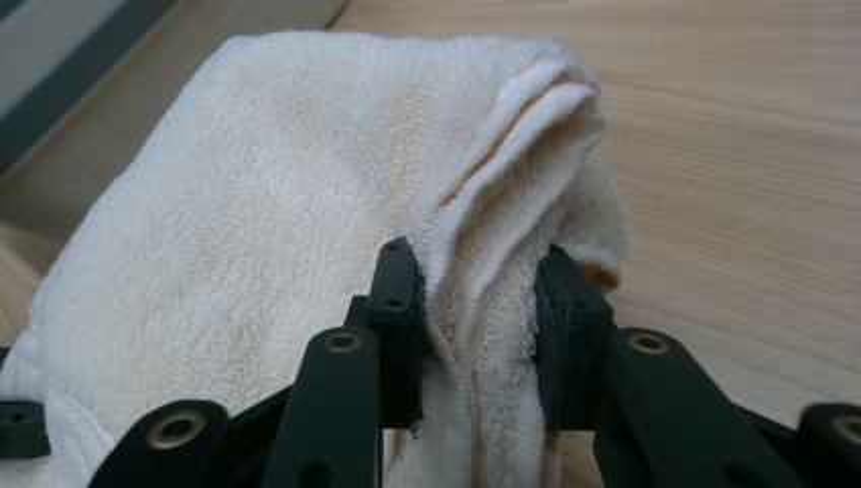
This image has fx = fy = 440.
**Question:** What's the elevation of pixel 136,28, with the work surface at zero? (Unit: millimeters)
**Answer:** 78 millimetres

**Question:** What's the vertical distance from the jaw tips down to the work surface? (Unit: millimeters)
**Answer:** 47 millimetres

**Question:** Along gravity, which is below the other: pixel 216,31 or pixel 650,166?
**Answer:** pixel 650,166

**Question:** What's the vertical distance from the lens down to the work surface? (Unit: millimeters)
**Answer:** 144 millimetres

